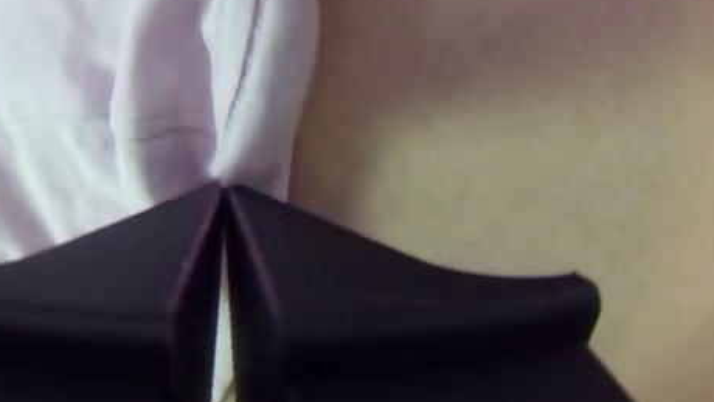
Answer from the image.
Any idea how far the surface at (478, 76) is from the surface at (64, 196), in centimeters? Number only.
13
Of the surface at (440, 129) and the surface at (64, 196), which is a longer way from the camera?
surface at (64, 196)
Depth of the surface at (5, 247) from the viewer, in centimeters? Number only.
16
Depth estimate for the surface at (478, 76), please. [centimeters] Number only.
12
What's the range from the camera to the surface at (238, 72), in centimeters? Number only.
11
